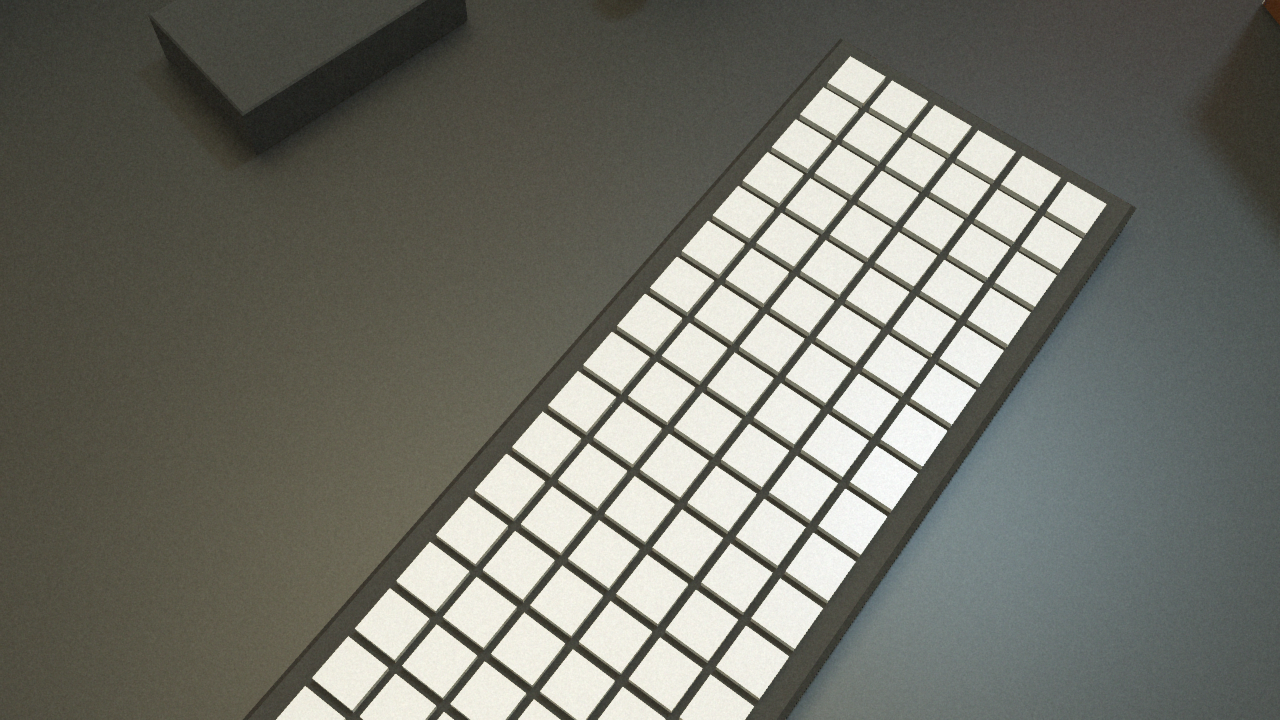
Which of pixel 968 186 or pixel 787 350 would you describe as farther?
pixel 968 186

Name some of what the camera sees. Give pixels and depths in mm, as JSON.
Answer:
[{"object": "keyboard", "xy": [731, 430], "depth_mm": 451}]

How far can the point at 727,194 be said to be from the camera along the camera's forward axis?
0.50 m

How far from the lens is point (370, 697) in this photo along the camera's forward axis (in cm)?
41.0

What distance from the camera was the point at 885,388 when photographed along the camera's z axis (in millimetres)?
463

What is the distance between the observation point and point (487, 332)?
484mm

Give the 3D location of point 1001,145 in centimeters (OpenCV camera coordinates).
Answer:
(13.5, -8.0, 50.8)

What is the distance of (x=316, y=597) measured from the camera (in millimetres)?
438

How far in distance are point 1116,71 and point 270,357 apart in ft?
1.14

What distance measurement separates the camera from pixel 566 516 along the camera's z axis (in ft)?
1.43

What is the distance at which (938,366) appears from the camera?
0.46m

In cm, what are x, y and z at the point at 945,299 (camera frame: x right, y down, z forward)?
(10.7, -2.1, 47.6)

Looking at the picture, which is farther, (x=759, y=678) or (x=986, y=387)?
(x=986, y=387)

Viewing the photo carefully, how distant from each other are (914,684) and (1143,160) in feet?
0.76

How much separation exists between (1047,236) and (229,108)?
11.88 inches

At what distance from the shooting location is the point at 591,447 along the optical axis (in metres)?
0.45

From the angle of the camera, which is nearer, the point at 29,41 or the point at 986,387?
the point at 986,387

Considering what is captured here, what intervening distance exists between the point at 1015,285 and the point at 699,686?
0.596 feet
